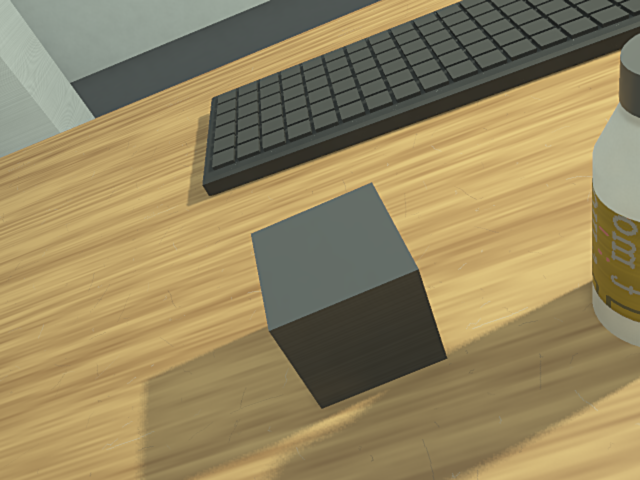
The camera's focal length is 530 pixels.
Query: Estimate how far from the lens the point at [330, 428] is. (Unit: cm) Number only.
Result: 22
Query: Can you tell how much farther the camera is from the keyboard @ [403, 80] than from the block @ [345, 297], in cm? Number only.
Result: 18
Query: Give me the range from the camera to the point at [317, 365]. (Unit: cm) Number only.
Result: 21
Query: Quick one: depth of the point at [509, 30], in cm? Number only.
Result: 37
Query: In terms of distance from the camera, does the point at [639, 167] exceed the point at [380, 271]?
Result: Nope
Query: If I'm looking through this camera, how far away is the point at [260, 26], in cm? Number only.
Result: 273
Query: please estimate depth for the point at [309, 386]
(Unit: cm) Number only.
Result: 21
